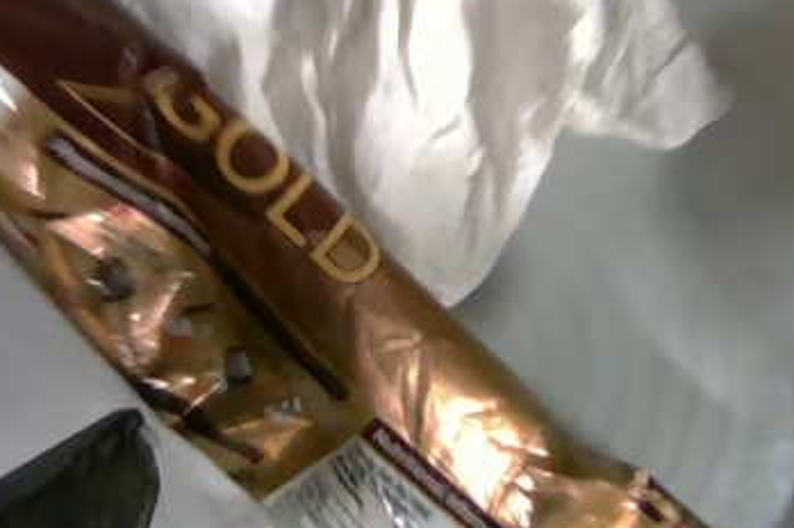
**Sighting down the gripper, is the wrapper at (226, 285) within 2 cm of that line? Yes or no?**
no

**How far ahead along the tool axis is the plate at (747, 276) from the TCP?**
approximately 4.9 cm

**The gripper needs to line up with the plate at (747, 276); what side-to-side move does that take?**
right 5.1 cm

